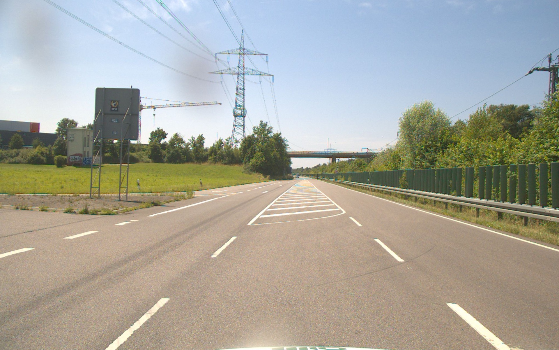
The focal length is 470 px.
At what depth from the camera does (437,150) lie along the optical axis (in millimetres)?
32991

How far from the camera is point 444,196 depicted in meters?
22.0

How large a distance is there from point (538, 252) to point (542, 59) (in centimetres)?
2642

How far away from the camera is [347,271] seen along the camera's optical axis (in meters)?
7.63

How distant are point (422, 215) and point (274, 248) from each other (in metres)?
10.1

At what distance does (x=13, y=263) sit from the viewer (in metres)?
7.99

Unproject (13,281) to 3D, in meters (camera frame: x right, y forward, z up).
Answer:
(-3.90, 6.78, -1.49)

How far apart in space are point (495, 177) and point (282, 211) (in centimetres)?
833

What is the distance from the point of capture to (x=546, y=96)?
1959 cm

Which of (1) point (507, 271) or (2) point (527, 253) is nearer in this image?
(1) point (507, 271)

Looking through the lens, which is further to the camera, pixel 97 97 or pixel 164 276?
pixel 97 97

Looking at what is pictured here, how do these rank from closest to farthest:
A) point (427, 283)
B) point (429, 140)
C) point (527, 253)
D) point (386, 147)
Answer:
point (427, 283) → point (527, 253) → point (429, 140) → point (386, 147)

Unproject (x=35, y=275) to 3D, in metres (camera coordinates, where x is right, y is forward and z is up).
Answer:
(-3.76, 7.12, -1.49)

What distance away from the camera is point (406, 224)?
14938 mm

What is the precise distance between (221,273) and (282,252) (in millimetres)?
2230

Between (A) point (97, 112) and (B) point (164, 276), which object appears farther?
(A) point (97, 112)

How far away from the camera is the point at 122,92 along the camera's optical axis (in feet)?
79.0

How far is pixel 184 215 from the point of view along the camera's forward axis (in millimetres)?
17464

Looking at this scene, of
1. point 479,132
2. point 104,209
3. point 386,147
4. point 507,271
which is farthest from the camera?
point 386,147

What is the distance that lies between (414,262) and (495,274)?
144 cm

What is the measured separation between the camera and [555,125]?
1689 cm

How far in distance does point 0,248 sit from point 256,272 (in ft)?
18.4

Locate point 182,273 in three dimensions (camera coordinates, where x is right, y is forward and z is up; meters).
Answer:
(-1.59, 7.35, -1.50)
